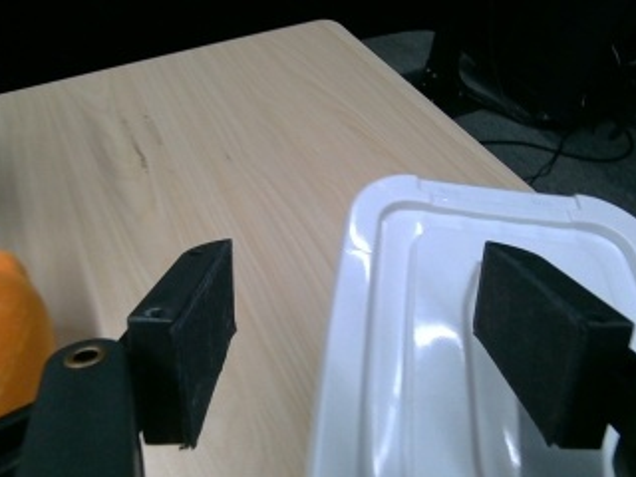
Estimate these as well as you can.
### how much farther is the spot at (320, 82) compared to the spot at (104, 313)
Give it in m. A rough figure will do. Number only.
0.21

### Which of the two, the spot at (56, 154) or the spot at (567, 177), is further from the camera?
spot at (567, 177)

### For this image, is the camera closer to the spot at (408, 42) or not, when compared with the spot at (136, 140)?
No

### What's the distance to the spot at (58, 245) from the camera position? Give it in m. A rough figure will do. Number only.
0.37

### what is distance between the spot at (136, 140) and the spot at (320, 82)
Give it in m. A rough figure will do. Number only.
0.24

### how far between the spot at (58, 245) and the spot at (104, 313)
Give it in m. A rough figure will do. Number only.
0.09

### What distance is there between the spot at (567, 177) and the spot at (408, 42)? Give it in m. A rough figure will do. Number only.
0.86

